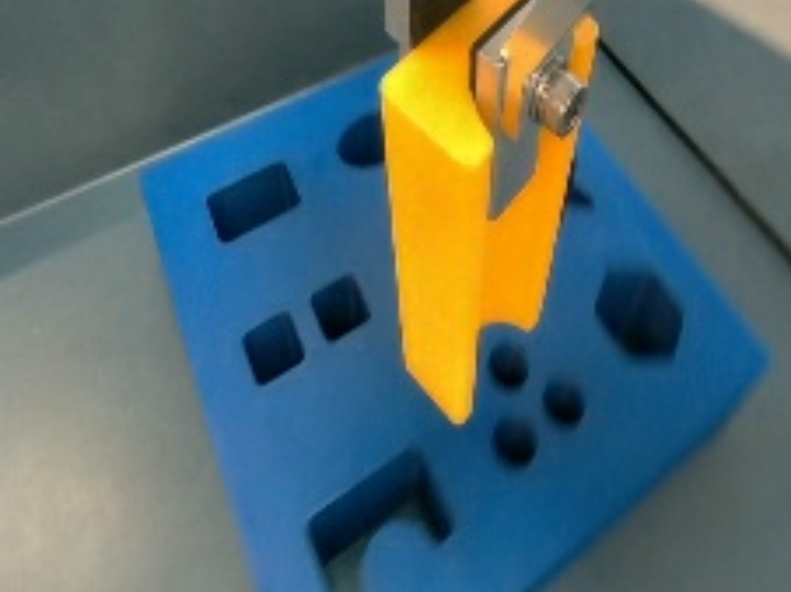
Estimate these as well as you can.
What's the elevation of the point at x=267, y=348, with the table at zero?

Its height is 1.4 inches.

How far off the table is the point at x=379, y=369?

Its height is 2.0 inches.

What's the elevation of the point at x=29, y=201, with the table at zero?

Its height is 0.0 inches.

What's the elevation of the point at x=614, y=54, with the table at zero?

It's 0.0 inches up.

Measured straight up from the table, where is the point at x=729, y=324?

Its height is 2.0 inches.

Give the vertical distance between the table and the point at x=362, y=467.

Its height is 2.0 inches.

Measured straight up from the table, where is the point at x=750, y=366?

Its height is 2.0 inches.

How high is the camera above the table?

It's 10.3 inches up.

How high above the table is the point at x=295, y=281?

It's 2.0 inches up.

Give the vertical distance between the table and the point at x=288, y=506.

Its height is 1.9 inches.

